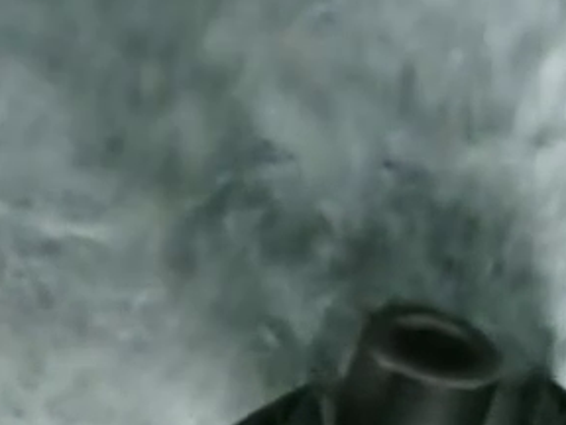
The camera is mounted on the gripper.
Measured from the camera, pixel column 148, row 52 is four inches away.
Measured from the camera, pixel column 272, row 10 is four inches away.
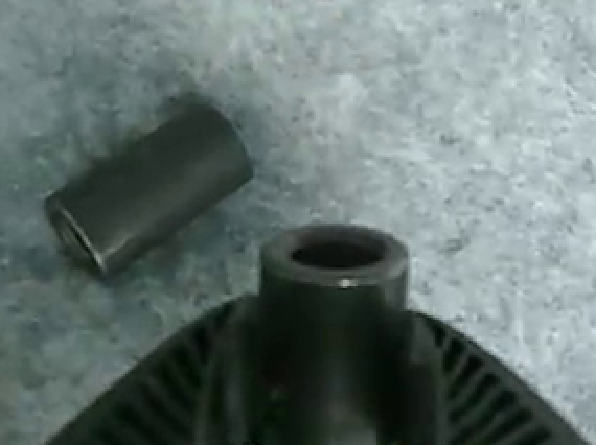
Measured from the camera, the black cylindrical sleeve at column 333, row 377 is five inches away.
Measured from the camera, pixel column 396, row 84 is eight inches away.
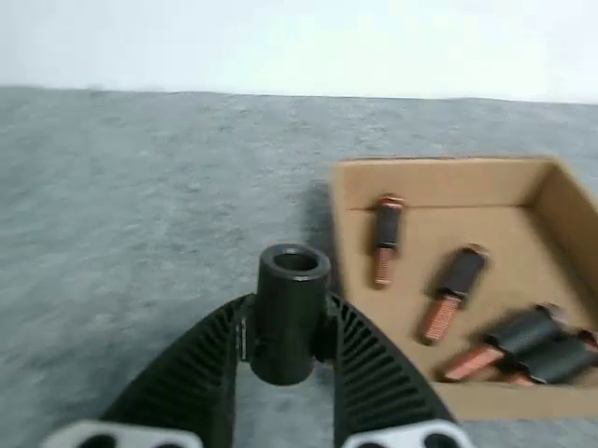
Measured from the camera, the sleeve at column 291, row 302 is four inches away.
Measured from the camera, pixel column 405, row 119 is sixteen inches away.
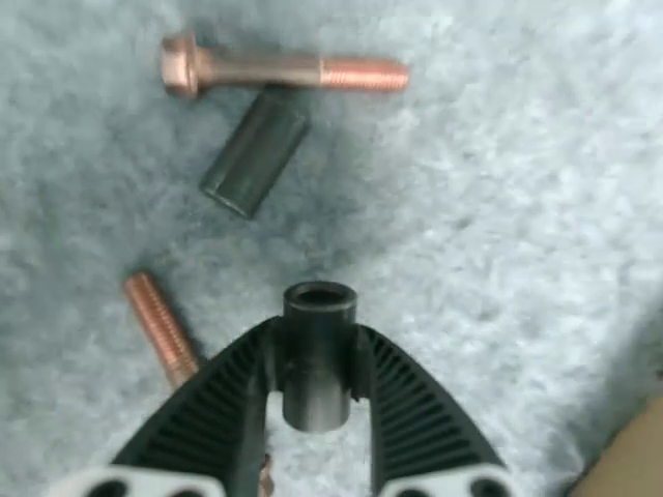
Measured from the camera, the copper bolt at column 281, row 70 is five inches away.
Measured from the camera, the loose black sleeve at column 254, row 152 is five inches away.
